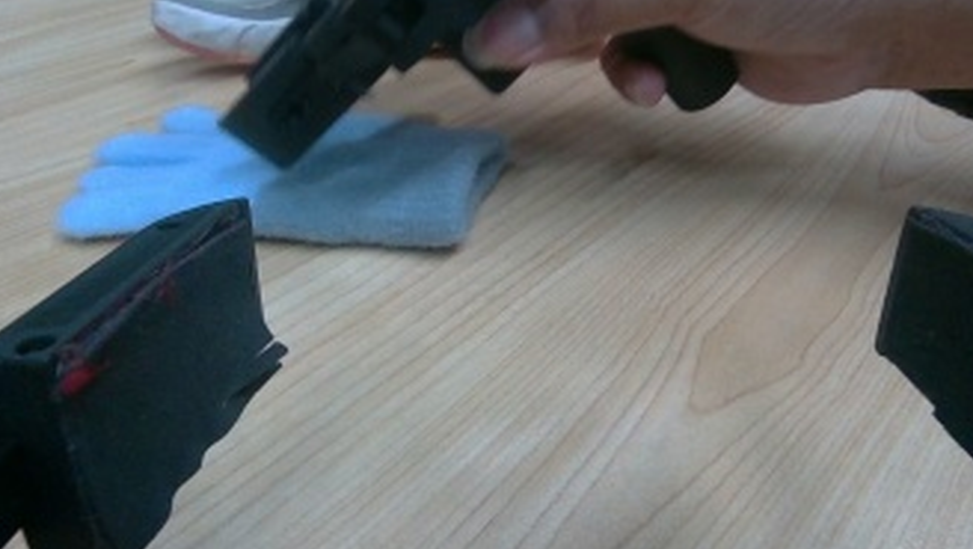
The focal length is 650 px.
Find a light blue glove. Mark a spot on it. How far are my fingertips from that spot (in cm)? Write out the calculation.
Where the fingertips would meet: pixel (565, 248), depth ~ 11.4 cm
Light blue glove: pixel (390, 182), depth ~ 20.0 cm
Forward = object depth - fingertip depth = 20.0 - 11.4 = 8.6 cm
Right of the fingertips ~ -4.7 cm
Down from the fingertips ~ -1.5 cm
Distance = sqrt(forward**2 + right**2 + down**2) = sqrt(8.6**2 + (-4.7)**2 + (-1.5)**2) = 9.9 cm
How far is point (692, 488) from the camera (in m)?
0.135
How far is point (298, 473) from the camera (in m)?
0.135
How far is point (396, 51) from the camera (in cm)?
15.2
